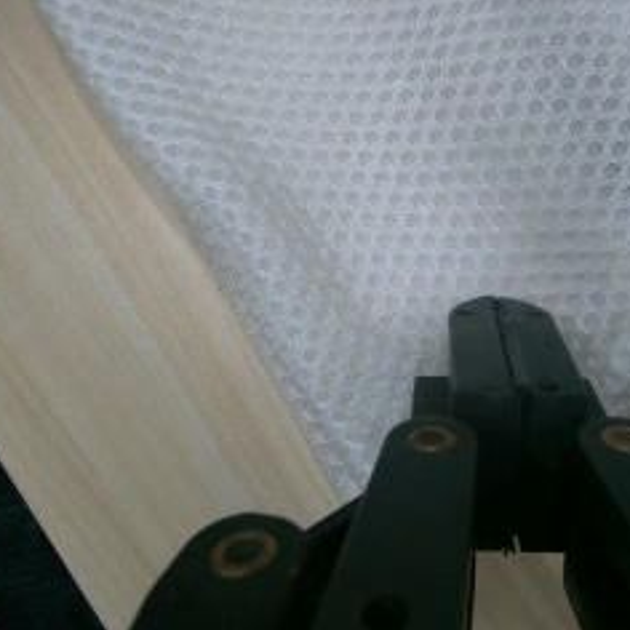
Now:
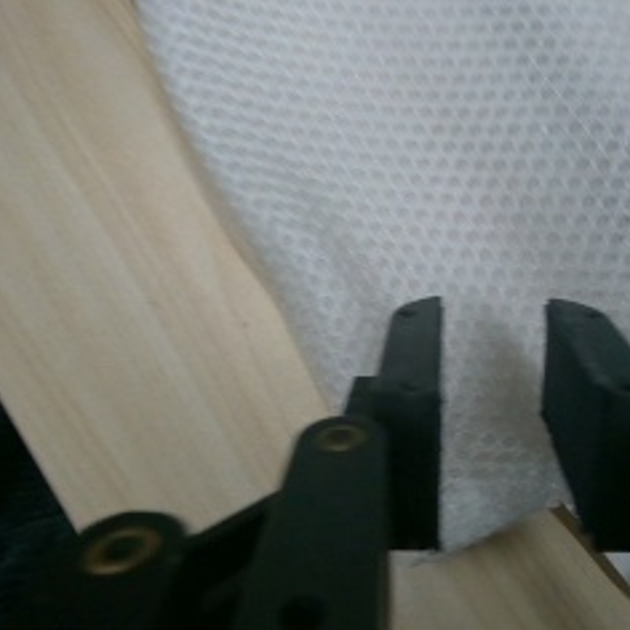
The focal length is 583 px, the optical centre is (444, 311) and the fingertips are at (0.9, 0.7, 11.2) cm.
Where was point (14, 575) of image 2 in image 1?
out of view
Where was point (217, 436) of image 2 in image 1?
[191, 416]
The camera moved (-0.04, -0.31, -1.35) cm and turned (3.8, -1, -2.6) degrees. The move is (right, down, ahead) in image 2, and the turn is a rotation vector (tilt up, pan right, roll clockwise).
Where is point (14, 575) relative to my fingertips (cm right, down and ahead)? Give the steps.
Match in image 1: out of view, so can't triangulate
Estimated depth ≈ 15.7 cm
Right of the camera ≈ -11.7 cm
Down from the camera ≈ 7.2 cm
From the fingertips = (right, down, depth) - fingertips = (-11.7, 7.2, 15.7) - (0.9, 0.7, 11.2) = (-12.6, 6.5, 4.5) cm
If I closed now, would that point be between the fingertips? no
